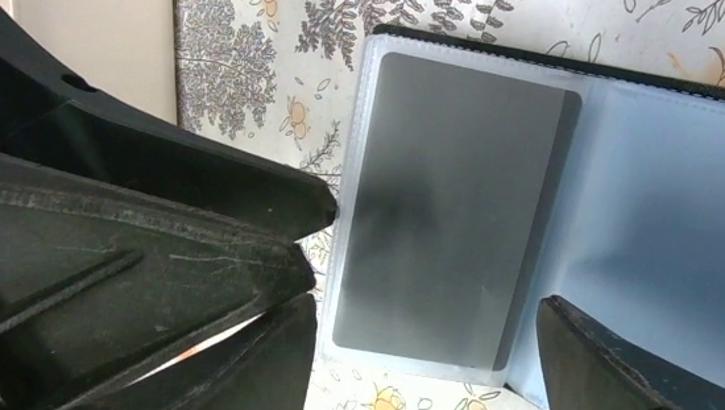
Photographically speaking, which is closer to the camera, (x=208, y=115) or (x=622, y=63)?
(x=622, y=63)

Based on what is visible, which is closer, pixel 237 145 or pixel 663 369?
pixel 663 369

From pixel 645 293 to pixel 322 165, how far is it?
150mm

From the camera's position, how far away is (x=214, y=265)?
12.5cm

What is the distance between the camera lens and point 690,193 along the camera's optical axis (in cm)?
13.1

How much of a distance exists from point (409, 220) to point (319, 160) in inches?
3.68

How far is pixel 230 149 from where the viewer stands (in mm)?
164

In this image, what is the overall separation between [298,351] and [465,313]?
6.0 cm

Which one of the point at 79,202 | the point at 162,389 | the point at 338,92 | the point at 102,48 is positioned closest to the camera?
the point at 162,389

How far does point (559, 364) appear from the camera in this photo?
0.119m

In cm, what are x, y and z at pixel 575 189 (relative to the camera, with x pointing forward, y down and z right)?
(15.5, -0.5, 6.0)

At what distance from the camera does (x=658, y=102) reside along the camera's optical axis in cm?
13.8

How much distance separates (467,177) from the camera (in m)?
0.165

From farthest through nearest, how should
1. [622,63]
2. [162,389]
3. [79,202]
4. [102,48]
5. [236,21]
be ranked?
1. [102,48]
2. [236,21]
3. [622,63]
4. [79,202]
5. [162,389]

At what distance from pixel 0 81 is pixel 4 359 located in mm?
73

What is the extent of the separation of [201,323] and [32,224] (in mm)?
39

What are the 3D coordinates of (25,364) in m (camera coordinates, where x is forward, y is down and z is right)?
(0.137, 0.037, -0.076)

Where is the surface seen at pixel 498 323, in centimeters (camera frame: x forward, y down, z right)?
(16.9, 3.6, 4.2)

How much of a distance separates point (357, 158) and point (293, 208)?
2.4 centimetres

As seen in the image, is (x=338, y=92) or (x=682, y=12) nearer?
(x=682, y=12)

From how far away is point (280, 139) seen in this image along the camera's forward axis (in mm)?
276

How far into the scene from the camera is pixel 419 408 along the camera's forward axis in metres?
0.215

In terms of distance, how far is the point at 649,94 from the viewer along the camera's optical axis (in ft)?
0.460
